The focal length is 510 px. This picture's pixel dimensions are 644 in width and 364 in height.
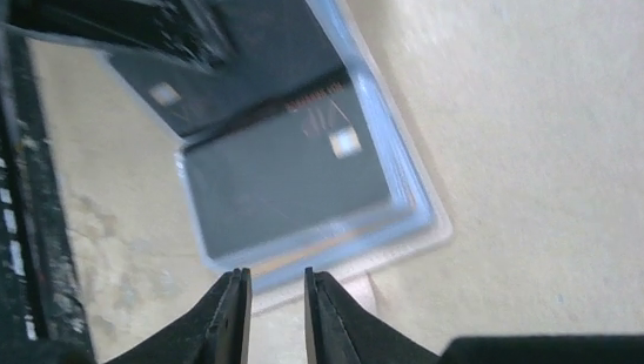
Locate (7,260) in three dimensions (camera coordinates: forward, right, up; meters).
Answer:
(0.278, -0.179, -0.045)

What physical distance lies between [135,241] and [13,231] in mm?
81

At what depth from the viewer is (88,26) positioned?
17.3 cm

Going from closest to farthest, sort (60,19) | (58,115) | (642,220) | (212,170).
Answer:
1. (60,19)
2. (642,220)
3. (212,170)
4. (58,115)

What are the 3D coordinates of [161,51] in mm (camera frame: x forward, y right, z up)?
(184, -60, 49)

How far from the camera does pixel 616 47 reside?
0.669ft

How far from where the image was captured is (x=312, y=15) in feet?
0.61

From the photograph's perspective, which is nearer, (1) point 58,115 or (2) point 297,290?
(2) point 297,290

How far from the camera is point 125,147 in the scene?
262 mm

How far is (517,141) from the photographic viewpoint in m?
0.21

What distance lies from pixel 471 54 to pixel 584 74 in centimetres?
4.3

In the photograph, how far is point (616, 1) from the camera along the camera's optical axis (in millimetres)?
204

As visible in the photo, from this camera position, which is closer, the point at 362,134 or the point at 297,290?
the point at 362,134

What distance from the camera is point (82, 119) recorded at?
0.27 meters

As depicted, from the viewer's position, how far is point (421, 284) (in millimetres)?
221

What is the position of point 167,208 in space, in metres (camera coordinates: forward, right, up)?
(0.254, -0.079, -0.013)

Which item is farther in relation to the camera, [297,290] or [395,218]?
[297,290]

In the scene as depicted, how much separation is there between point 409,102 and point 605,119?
7.5cm

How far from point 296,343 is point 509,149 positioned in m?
0.13

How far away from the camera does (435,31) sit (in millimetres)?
222

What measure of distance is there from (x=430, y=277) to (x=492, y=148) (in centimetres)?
6.0

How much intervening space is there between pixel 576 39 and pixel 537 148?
0.150 ft

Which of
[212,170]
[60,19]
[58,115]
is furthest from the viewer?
[58,115]
